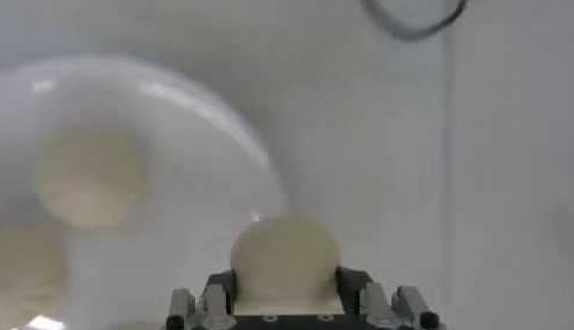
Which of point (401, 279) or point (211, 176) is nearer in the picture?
point (211, 176)

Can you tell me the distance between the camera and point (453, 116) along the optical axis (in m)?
0.429

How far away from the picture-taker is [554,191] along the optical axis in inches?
18.67

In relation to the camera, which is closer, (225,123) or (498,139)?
(225,123)

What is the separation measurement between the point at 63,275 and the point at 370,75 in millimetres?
327

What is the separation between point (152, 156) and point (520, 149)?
1.344 feet

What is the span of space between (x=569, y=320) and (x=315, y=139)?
0.391 metres

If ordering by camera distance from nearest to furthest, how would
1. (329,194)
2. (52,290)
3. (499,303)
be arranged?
(52,290) < (329,194) < (499,303)

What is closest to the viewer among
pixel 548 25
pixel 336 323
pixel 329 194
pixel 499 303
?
pixel 336 323

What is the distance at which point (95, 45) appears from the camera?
0.304 metres

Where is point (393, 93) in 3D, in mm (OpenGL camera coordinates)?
(107, 73, -403)

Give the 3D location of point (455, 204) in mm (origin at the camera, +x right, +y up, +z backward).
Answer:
(182, -43, -423)

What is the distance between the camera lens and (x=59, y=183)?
0.931ft

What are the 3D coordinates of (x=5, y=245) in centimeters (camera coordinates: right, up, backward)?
(-20.6, -5.8, -26.8)

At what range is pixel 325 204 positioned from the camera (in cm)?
36.7

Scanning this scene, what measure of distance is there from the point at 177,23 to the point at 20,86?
5.13 inches

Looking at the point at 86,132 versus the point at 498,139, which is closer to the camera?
the point at 86,132

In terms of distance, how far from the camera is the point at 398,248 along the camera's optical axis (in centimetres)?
39.4

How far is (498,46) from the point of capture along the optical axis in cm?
45.6

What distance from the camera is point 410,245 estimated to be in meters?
0.399

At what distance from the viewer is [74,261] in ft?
0.933

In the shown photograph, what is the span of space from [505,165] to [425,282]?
0.552ft

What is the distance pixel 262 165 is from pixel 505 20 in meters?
0.340
